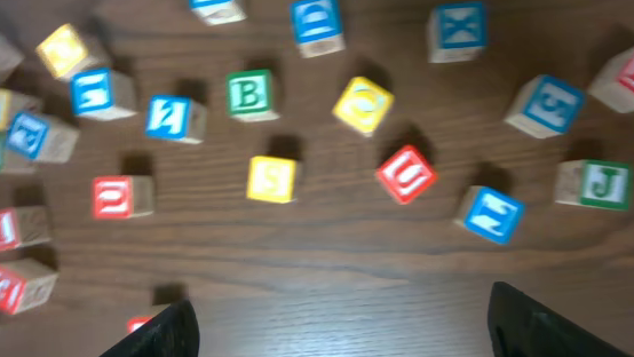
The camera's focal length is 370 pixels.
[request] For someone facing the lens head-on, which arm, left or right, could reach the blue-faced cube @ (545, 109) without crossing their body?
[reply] left
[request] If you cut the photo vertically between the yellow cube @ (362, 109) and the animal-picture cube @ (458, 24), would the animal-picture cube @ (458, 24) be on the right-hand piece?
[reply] yes
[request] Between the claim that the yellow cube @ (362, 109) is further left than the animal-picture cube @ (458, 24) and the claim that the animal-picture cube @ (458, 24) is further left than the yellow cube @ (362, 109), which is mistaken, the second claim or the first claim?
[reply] the second claim
